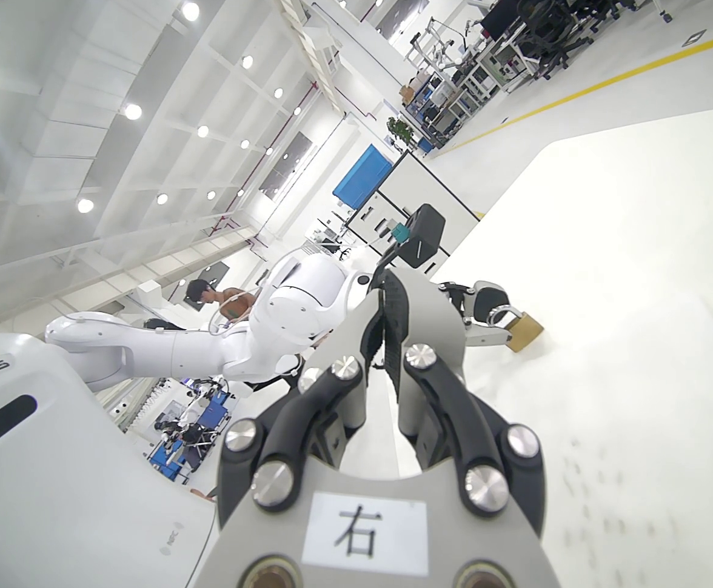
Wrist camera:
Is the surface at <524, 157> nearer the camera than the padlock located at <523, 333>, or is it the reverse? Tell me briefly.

Looks like the padlock located at <523, 333>.

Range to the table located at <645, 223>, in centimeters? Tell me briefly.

It's roughly 27.8 centimeters from the lens.

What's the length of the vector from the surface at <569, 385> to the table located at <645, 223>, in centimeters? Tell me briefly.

They're about 19.4 centimeters apart.

